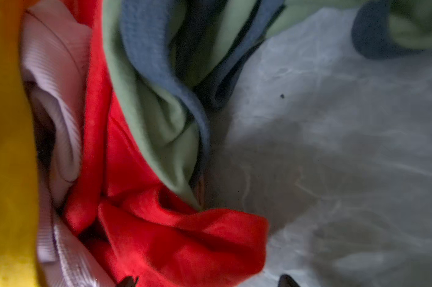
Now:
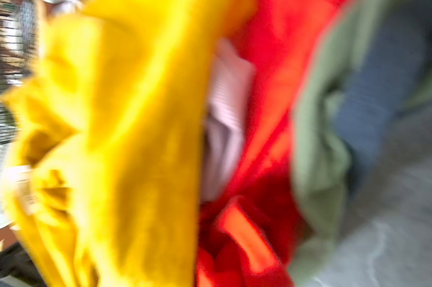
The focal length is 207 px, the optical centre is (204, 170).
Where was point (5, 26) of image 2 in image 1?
out of view
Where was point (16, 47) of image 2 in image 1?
out of view
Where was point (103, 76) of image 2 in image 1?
out of view
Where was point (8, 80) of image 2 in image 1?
out of view
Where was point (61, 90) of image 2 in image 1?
out of view
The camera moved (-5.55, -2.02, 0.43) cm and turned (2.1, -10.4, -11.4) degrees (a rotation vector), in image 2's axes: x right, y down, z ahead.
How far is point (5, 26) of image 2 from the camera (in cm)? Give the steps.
Same point in image 1: out of view, so can't triangulate
Depth by eye ~ 44.6 cm
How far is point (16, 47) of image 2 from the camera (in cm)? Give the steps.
Same point in image 1: out of view, so can't triangulate
Depth by eye ~ 48.8 cm
